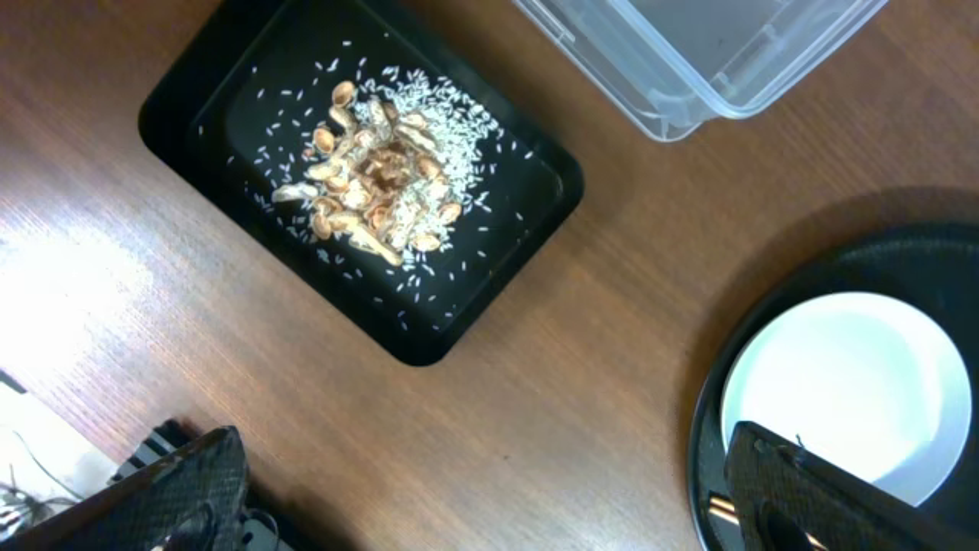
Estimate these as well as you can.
lateral correction for the round tray at (912, 265)	323 mm right
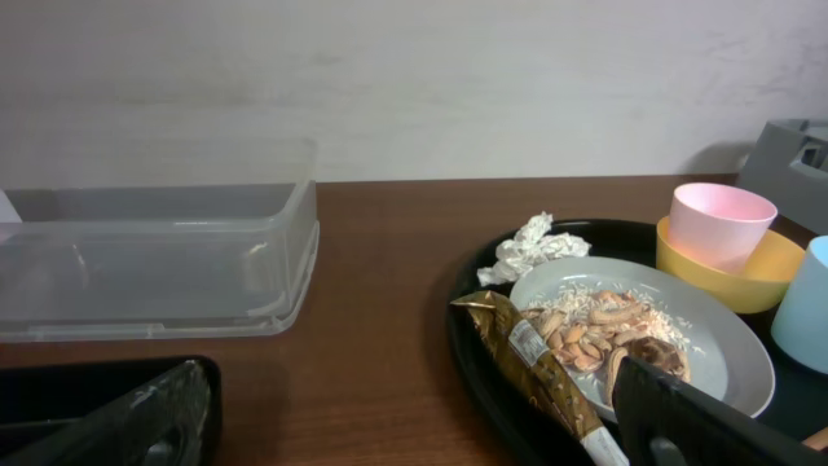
lateral correction for the gold-brown wrapper at (538, 377)	82 mm right
